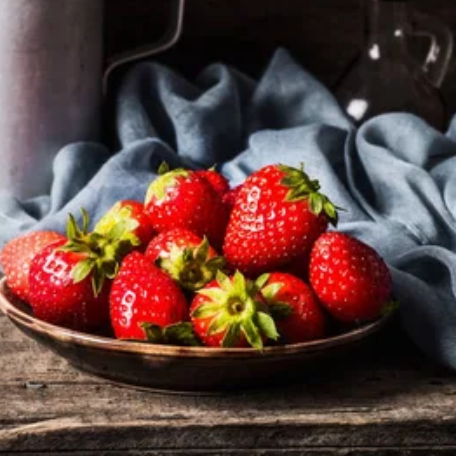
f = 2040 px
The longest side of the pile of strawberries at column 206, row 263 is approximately fourteen centimetres.
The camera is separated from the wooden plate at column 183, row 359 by seventy-four centimetres.
